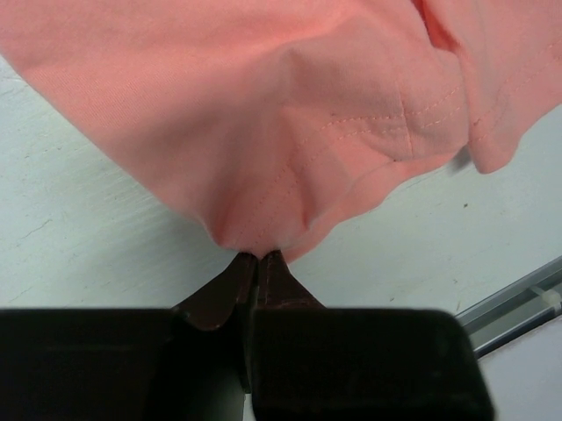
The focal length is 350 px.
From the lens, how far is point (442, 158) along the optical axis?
0.140 metres

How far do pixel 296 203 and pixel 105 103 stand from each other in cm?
7.4

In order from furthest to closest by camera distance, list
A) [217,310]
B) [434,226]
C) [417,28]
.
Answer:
[434,226], [417,28], [217,310]

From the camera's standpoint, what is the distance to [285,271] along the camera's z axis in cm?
10.9

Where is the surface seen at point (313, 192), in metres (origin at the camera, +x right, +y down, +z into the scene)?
(0.015, -0.008, 0.131)

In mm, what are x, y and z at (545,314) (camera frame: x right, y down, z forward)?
(170, 63, 213)

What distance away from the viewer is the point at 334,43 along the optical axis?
0.376 feet

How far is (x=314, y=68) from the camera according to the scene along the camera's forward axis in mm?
116

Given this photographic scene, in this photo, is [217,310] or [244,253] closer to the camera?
[217,310]

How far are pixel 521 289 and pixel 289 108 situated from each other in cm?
18.3

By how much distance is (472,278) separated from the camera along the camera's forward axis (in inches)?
7.44

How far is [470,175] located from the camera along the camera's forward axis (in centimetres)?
16.2

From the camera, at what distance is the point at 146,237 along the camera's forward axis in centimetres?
13.5

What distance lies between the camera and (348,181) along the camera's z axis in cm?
13.0

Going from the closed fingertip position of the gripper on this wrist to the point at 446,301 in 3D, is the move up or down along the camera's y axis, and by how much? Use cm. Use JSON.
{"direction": "down", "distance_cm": 3.2}

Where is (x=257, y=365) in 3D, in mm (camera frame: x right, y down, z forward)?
(-2, 14, 32)

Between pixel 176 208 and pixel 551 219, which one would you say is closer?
pixel 176 208

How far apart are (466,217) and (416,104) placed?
0.255 ft

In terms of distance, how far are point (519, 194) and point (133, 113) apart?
0.183 m

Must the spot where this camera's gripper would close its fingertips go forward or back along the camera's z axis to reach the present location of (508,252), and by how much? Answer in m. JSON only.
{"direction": "forward", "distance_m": 0.039}

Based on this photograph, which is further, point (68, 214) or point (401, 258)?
point (401, 258)

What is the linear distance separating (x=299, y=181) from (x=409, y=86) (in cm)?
5.1

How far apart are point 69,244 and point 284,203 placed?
0.272 feet

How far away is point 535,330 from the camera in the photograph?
0.216 m

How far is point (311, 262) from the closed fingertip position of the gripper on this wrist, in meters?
0.025

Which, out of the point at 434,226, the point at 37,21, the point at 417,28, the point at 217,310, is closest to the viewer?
the point at 217,310

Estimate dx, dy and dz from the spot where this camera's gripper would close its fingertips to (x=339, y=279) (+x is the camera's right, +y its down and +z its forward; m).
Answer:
(0.037, 0.015, 0.017)
